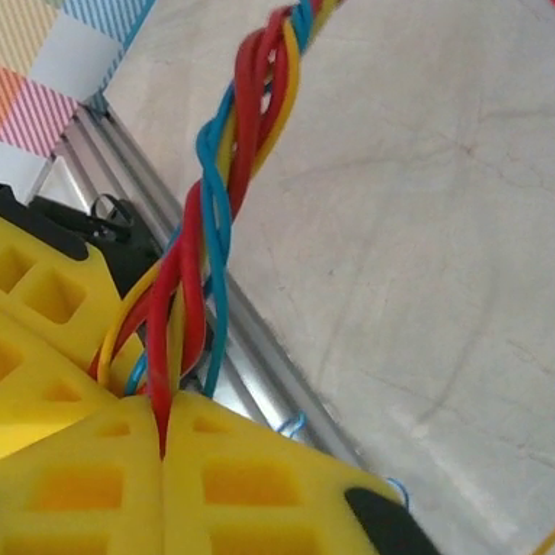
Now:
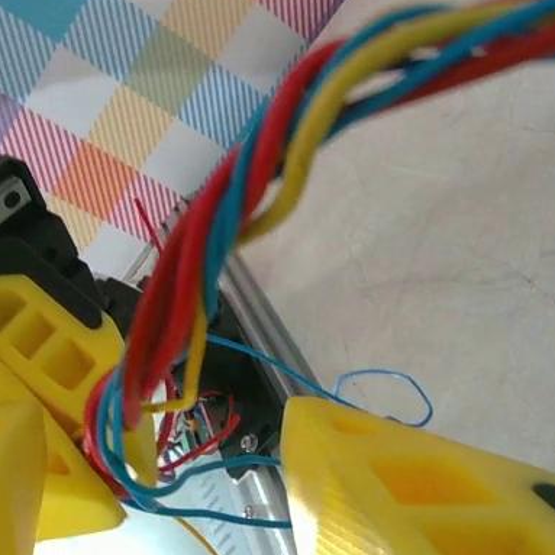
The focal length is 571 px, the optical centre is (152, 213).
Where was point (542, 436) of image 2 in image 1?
[491, 324]
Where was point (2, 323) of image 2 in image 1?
moved
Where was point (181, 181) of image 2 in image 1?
[76, 85]
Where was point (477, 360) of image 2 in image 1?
[415, 247]
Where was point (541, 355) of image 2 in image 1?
[486, 234]
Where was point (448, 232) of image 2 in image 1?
[373, 106]
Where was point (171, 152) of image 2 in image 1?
[61, 53]
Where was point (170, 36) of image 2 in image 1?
out of view
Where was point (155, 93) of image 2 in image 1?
out of view
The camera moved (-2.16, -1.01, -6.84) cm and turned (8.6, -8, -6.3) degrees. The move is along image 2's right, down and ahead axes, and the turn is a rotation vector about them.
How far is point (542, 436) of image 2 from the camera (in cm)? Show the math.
Same point in image 1: (491, 324)
Lens distortion: small
With the camera's turn undone = (491, 324) rotated by (-8.6, 8, 6.3) degrees = (609, 481)
Disparity in x = 609 - 542 = 67 px
Pixels from centre = 609 - 152 = 457 px
Depth = (focal length * move right - pixels from centre * move ahead) / disparity = (571 * (-2.16) - 457 * (-6.84)) / 67 = (-1233.36 - (-3125.88)) / 67 = 1892.52 / 67 = 28.2 cm
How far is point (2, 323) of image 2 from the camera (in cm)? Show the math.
Same point in image 1: it moved, so can't triangulate
Depth ≈ 14.7 cm
